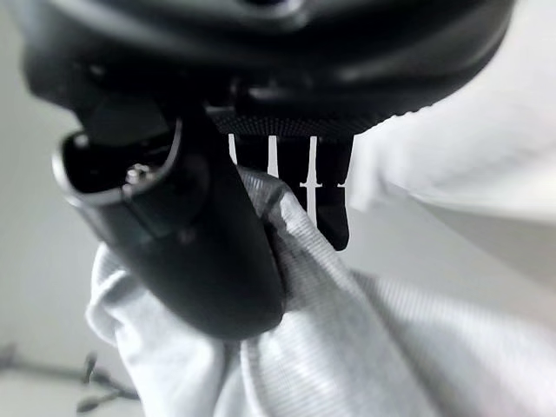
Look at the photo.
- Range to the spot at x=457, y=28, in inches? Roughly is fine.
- 2 in
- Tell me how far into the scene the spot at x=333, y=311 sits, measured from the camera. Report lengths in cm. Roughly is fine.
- 9 cm
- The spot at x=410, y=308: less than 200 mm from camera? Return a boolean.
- True
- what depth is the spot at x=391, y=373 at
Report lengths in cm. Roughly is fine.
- 9 cm
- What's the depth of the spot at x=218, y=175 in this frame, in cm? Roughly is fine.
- 6 cm
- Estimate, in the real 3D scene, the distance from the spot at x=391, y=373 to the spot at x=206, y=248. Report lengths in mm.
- 82 mm
